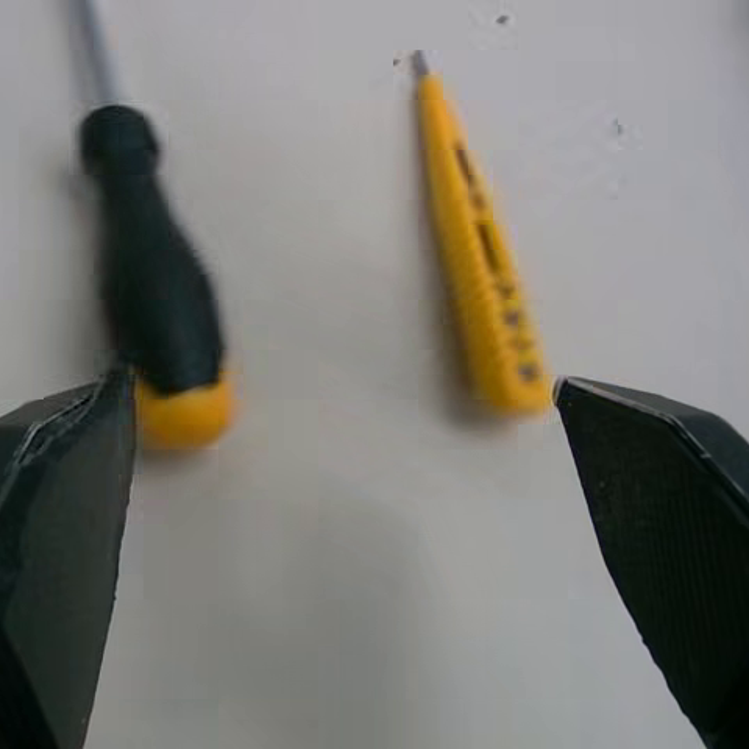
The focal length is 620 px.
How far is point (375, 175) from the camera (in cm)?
17.5
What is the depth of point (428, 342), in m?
0.157
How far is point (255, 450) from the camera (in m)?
0.141
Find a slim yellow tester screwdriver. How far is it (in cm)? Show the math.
Pixel: (475, 258)
Opposite edges: (436, 244), (502, 225)
Apparent span = sqrt((502 - 436)^2 + (244 - 225)^2) = 69 px
Real span ≈ 1.9 cm
Depth = focal length * real span / apparent span = 620 * 1.9 / 69 = 17.1 cm
